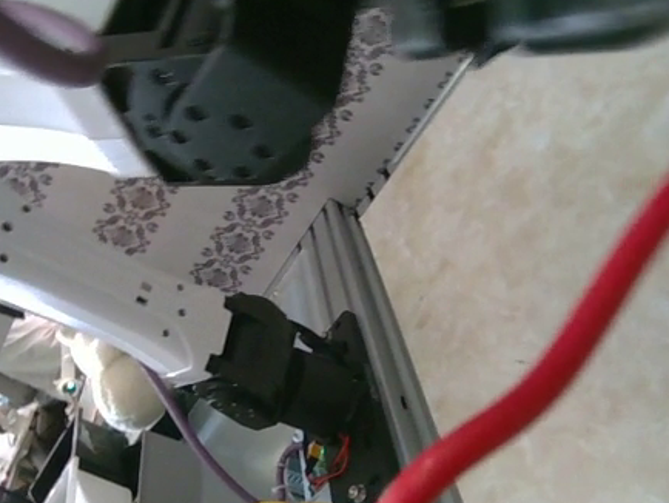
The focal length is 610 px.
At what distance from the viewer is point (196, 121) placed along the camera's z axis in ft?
0.575

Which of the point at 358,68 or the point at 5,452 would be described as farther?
the point at 5,452

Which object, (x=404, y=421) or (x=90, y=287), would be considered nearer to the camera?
(x=90, y=287)

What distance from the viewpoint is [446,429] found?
0.397 metres

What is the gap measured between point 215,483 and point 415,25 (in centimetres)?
69.0

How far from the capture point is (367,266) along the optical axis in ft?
1.996

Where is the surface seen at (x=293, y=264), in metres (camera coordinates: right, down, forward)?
(-0.051, 0.017, 0.753)

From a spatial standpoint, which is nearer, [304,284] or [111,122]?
[111,122]

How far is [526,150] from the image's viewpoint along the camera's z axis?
46.0 centimetres

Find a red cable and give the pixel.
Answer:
(564, 343)

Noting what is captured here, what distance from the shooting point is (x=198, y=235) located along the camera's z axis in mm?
749

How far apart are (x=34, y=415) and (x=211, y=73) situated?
3.495 meters

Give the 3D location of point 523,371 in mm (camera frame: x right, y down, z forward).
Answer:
(112, 71, 365)

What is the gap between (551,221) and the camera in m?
0.405

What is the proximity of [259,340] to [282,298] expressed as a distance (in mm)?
308

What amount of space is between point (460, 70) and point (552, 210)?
0.952 ft

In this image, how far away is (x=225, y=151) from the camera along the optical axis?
0.603ft

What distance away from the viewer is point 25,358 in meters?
1.360
